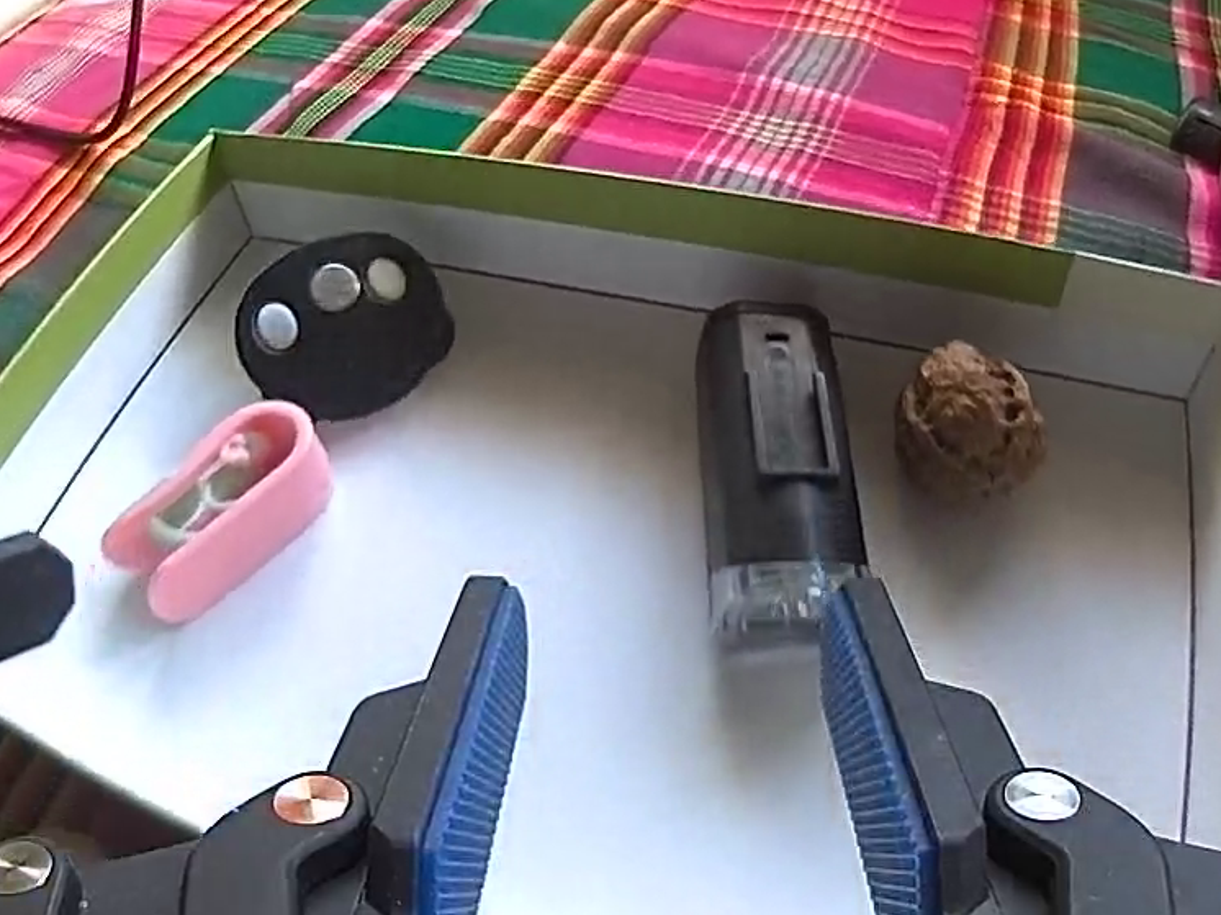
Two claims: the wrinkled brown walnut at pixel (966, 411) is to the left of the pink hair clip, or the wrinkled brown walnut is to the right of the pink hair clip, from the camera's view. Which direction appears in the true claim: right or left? right
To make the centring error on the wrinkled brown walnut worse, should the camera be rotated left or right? left
